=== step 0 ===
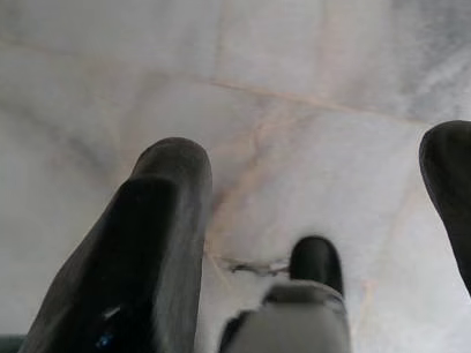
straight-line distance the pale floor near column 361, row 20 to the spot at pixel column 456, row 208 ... 60.2 cm.
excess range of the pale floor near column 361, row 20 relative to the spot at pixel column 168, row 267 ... 56.3 cm.
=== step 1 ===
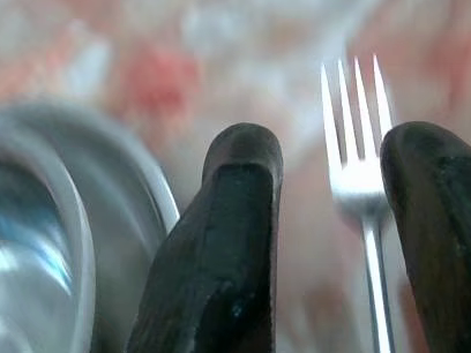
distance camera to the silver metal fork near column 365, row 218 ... 13.4 cm.
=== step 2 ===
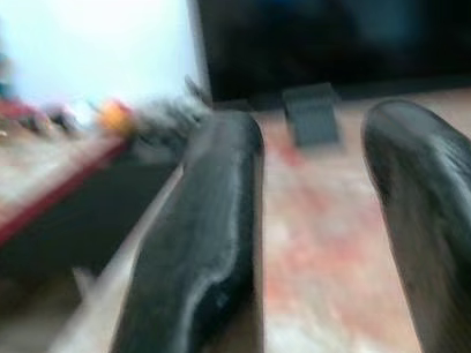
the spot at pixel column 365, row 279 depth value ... 35.7 cm.
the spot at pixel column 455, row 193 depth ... 6.4 cm.
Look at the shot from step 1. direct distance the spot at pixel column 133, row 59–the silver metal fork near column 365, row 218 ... 13.6 cm.
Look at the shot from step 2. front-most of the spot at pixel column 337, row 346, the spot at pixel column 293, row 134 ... The spot at pixel column 337, row 346.
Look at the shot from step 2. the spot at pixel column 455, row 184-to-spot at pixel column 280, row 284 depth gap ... 30.6 cm.
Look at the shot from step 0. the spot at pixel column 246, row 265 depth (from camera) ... 65.3 cm.
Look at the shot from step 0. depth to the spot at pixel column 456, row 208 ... 8.4 cm.
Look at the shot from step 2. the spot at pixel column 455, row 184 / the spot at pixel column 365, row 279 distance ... 31.0 cm.
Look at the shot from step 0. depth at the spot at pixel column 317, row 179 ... 63.5 cm.
